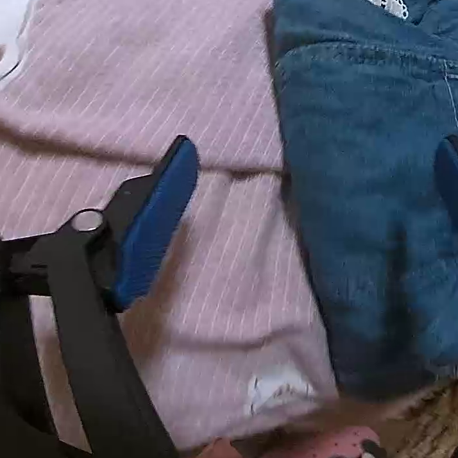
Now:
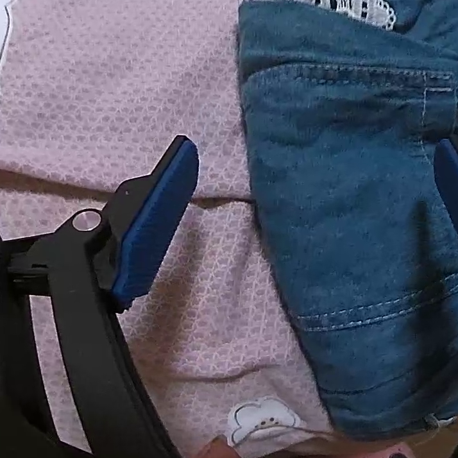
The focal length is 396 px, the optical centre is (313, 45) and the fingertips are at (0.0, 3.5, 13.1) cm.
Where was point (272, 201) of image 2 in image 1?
[309, 172]
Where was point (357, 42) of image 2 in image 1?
[385, 28]
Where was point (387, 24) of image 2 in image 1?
[402, 18]
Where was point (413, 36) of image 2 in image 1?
[425, 30]
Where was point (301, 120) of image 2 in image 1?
[341, 95]
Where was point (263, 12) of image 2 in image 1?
out of view
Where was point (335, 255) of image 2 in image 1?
[364, 227]
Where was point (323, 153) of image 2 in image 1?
[361, 128]
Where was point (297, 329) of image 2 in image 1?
[319, 296]
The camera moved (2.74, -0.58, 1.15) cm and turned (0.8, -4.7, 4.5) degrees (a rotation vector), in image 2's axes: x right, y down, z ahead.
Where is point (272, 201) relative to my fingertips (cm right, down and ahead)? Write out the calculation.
Same point in image 1: (309, 172)
Lens distortion: significant, but it mostly cancels in the depth
Corrected for the turn = (309, 172) rotated by (-0.8, 4.7, -4.5) degrees = (352, 177)
Parallax in x = 352 − 272 = 80 px
Pixels from centre = 352 − 313 = 39 px
Depth = (focal length × move right − pixels from centre × move ahead) ÷ parallax = (396 × 2.74 − 39 × 1.15) ÷ 80 = (1085.04 − 44.85) ÷ 80 = 1040.19 ÷ 80 = 13.0 cm
Right of the camera ≈ -1.4 cm
Down from the camera ≈ 5.5 cm
From the fingertips = (right, down, depth) − fingertips = (-1.4, 5.5, 13.0) − (0.0, 3.5, 13.1) = (-1.4, 2.0, -0.1) cm
If I closed now, would that point be between the fingertips? no
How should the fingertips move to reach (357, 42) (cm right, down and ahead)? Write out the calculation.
Same point in image 1: (385, 28)
Lens distortion: small
Corrected for the turn = (385, 28) rotated by (-0.8, 4.7, -4.5) degrees = (418, 26)
Parallax in x = 418 − 357 = 61 px
Pixels from centre = 418 − 313 = 105 px
Depth = (focal length × move right − pixels from centre × move ahead) ÷ parallax = (396 × 2.74 − 105 × 1.15) ÷ 61 = (1085.04 − 120.75) ÷ 61 = 964.29 ÷ 61 = 15.8 cm
Right of the camera = (x − centre x) × depth ÷ focal length = (357 − 313) × 15.8 ÷ 396 = 1.8 cm
Down from the camera = (y − centre y) × depth ÷ focal length = (42 − 45) × 15.8 ÷ 396 = -0.1 cm
From the fingertips = (right, down, depth) − fingertips = (1.8, -0.1, 15.8) − (0.0, 3.5, 13.1) = (1.8, -3.6, 2.7) cm
If I closed now, would that point be between the fingertips? no
